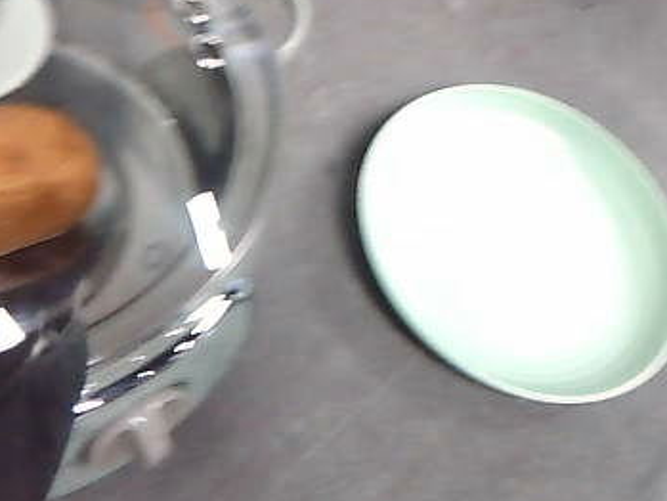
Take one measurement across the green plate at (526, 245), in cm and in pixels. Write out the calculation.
Physical size: about 20.8 cm
Edge pixels: (395, 115), (653, 373)
Size in the image = sqrt((653 - 395)^2 + (373 - 115)^2) = 365 px
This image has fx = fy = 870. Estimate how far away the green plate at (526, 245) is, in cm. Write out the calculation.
Distance = focal length * physical size / size in the image = 870 * 20.8 / 365 = 49.6 cm
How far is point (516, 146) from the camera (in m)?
0.572
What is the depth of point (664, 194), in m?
0.592
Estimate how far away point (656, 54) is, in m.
0.676
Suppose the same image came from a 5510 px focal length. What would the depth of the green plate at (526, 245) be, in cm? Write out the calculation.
Distance = focal length * physical size / size in the image = 5510 * 20.8 / 365 = 314.0 cm
